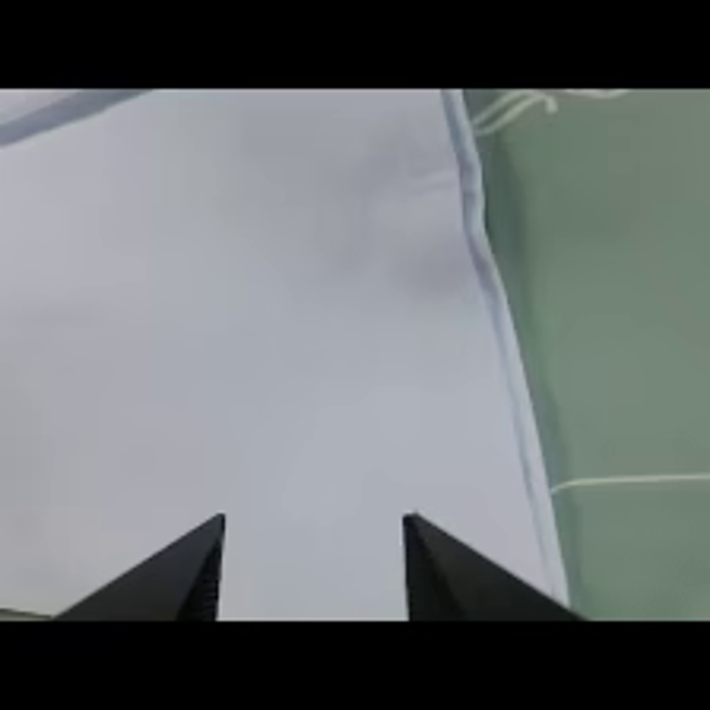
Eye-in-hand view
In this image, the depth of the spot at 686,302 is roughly 208 millimeters.
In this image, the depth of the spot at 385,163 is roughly 240 millimeters.
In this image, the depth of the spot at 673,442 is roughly 221 millimeters.
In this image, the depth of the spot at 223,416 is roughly 308 millimeters.
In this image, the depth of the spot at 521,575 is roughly 260 millimeters.
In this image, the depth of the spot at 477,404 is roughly 249 millimeters.
